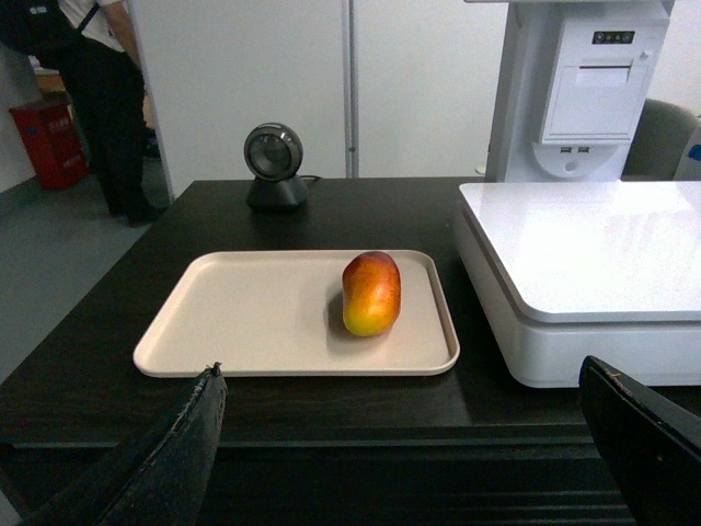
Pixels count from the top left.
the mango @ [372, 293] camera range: 42 cm
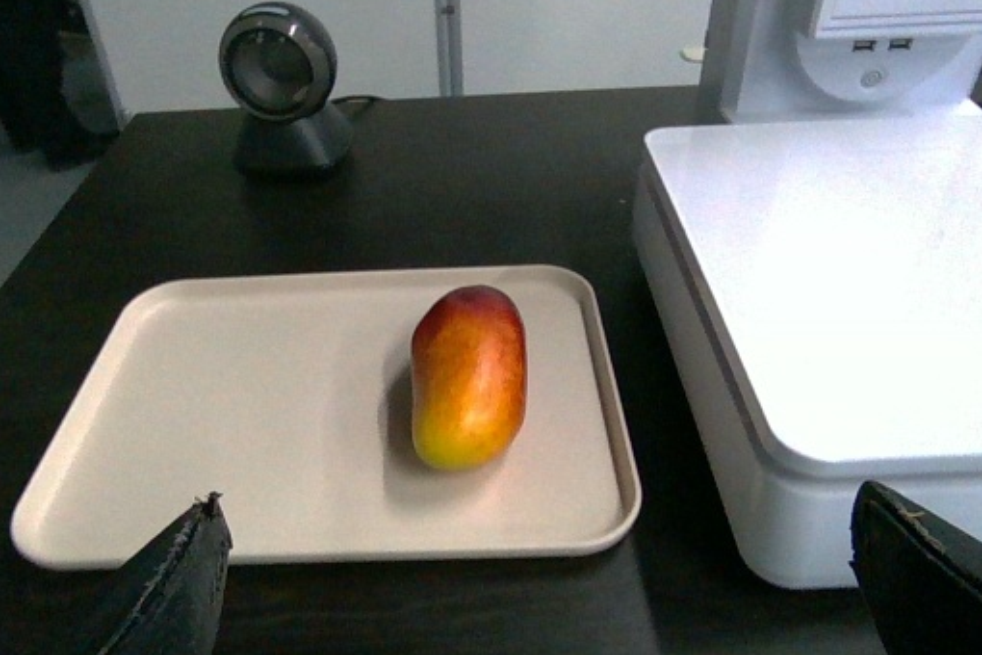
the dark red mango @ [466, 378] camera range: 38 cm
